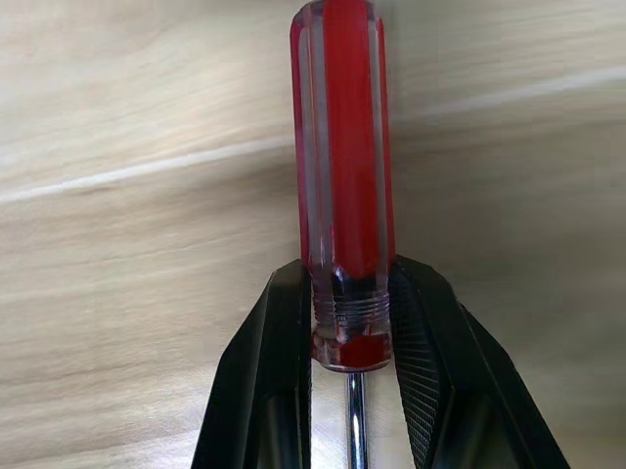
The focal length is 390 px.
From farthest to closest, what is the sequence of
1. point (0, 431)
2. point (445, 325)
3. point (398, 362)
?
point (0, 431) > point (398, 362) > point (445, 325)

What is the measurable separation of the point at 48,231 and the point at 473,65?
0.452 ft

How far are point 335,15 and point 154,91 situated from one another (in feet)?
0.21

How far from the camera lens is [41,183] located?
0.394 ft

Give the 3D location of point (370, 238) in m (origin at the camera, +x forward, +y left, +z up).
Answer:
(0.089, -0.013, 0.000)

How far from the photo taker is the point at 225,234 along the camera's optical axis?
0.12 m

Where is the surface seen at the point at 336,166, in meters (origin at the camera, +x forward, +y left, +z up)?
(0.086, -0.005, 0.016)

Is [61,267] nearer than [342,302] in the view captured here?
No

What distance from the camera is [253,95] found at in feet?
0.38

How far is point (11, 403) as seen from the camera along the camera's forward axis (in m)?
0.12

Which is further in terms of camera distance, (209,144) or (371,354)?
(209,144)

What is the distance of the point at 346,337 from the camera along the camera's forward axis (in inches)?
3.57

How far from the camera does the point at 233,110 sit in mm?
117

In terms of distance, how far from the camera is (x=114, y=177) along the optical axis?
0.12 meters

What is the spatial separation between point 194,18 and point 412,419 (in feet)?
0.41

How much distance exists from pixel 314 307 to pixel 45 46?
118mm

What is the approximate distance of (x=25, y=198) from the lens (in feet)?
0.40

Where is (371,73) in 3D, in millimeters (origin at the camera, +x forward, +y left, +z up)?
(86, -13, 36)

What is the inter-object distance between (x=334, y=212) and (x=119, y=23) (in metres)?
0.10

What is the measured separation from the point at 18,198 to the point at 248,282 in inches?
3.12

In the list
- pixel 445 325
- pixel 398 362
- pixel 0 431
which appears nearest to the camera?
pixel 445 325

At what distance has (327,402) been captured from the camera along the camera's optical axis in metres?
0.10

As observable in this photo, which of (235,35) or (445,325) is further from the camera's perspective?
(235,35)
